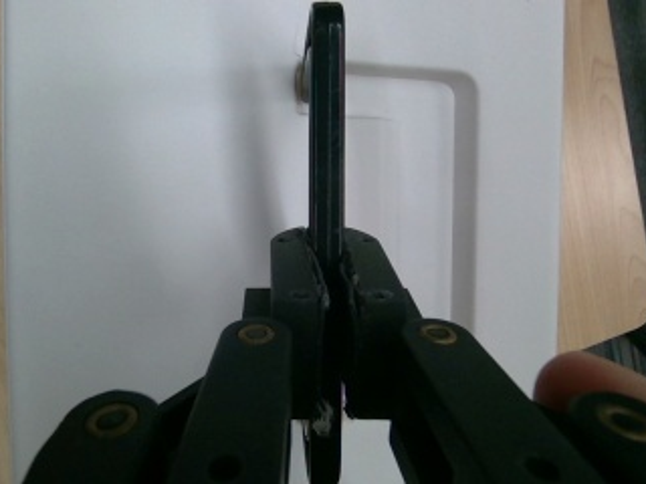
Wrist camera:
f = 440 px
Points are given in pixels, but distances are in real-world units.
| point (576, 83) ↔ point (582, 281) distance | 157 mm |
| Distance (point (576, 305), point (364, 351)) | 354 mm |
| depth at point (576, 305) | 371 mm |
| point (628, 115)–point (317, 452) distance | 1400 mm |
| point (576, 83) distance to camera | 359 mm |
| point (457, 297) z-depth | 199 mm |
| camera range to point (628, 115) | 1189 mm |
